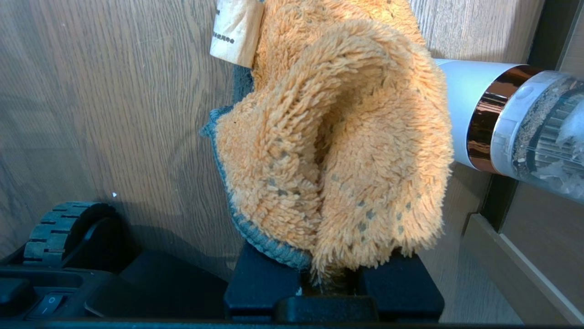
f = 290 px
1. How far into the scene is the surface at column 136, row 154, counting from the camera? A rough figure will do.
438 mm.
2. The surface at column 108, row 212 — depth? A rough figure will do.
456 mm.
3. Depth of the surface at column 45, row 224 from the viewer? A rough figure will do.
385 mm.
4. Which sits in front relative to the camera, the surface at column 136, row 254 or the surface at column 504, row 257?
The surface at column 504, row 257.
